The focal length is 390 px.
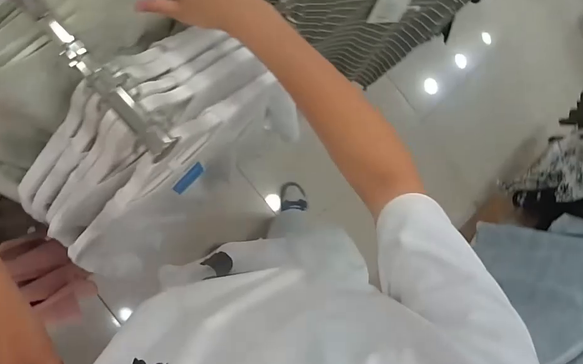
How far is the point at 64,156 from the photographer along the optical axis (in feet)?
1.548

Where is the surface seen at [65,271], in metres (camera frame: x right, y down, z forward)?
(-0.498, 0.206, 0.739)

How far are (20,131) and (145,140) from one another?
1.056ft

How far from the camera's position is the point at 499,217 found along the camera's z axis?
1447 mm

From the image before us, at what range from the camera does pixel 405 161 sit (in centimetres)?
41.1

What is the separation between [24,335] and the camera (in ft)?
1.078

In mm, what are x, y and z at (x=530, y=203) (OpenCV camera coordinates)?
(909, 76, 1249)

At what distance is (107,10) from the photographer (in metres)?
0.418

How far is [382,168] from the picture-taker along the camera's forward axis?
1.361 ft

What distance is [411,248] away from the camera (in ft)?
1.023

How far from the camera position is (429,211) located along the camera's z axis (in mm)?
341

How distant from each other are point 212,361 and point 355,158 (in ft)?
0.823

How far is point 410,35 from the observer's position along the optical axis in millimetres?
914

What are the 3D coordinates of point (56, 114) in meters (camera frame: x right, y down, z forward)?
(-0.370, -0.111, 0.525)
